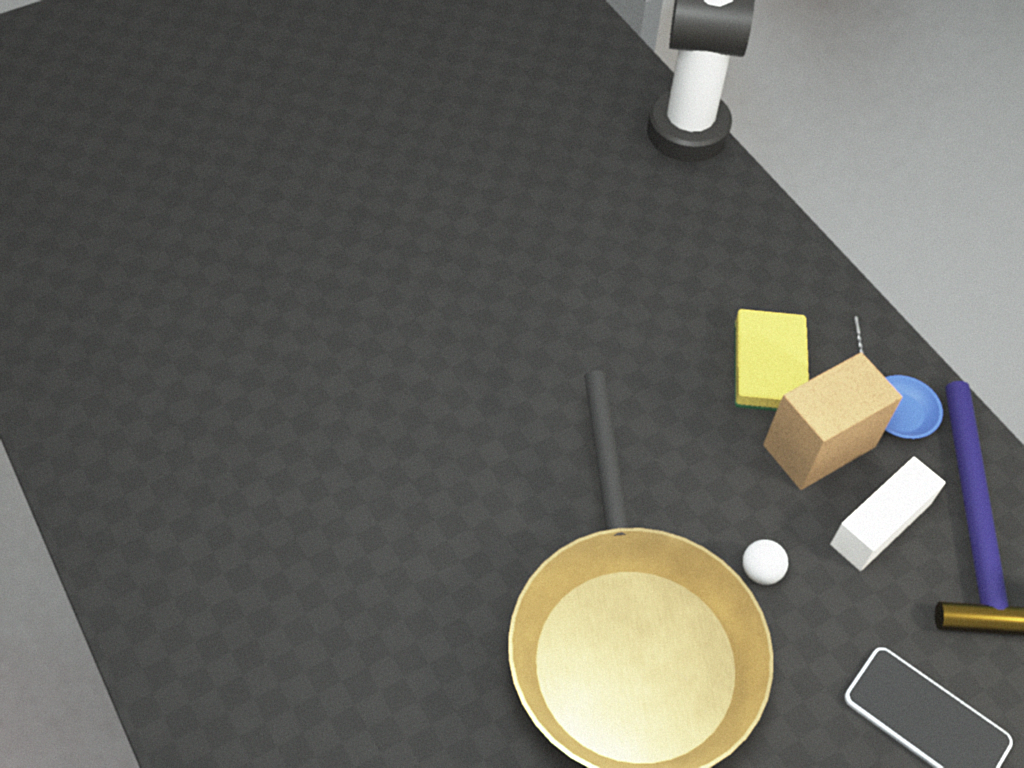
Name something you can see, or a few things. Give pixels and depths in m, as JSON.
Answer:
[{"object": "ball", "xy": [765, 562], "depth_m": 1.159}, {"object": "box", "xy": [831, 420], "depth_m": 1.180}]

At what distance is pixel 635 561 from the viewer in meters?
1.183

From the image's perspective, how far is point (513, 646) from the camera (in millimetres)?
1102

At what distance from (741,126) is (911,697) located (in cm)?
172.5

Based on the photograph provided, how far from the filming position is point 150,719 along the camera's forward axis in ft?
3.607

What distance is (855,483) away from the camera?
1255mm

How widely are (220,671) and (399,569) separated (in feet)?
0.627

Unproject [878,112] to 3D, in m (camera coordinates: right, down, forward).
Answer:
(0.800, -0.593, 2.658)

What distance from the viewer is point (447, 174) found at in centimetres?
147.6

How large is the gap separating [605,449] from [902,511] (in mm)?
295

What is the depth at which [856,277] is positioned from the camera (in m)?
1.406

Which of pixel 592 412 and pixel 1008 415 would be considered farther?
pixel 1008 415

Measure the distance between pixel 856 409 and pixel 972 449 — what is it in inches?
6.21

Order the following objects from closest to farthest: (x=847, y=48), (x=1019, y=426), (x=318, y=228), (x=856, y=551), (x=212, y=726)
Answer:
(x=212, y=726) → (x=856, y=551) → (x=318, y=228) → (x=1019, y=426) → (x=847, y=48)

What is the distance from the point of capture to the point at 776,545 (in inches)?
46.10

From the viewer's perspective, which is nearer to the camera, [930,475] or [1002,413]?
[930,475]

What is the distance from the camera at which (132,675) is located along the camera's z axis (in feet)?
3.679

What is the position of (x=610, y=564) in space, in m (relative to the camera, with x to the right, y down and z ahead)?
(0.096, 0.175, 1.182)
